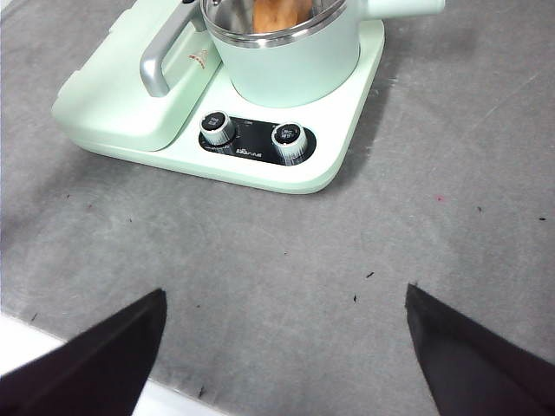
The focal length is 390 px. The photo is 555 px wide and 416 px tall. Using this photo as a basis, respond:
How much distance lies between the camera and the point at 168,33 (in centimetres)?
42.4

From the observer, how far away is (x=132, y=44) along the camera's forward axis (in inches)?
19.43

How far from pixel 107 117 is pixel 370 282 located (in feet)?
1.085

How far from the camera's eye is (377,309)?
351 millimetres

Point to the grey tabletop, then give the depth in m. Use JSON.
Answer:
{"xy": [347, 252], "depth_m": 0.385}

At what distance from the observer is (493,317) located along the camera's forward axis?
1.076 feet

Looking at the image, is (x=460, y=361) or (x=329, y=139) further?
(x=329, y=139)

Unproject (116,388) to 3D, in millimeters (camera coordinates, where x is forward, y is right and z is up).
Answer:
(93, -40, -43)

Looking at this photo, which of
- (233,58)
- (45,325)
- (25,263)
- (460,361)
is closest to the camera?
(460,361)

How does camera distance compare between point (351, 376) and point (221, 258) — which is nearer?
point (351, 376)

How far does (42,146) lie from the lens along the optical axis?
57.0 centimetres

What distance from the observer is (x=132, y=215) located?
1.536 feet

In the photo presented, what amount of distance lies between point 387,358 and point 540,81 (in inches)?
13.82

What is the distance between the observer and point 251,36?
1.172ft

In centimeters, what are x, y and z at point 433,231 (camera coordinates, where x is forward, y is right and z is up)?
(37.7, 14.3, -2.4)

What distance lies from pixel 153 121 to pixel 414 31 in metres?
0.358

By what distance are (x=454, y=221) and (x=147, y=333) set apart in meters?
0.338

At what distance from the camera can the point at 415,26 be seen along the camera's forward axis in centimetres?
52.5
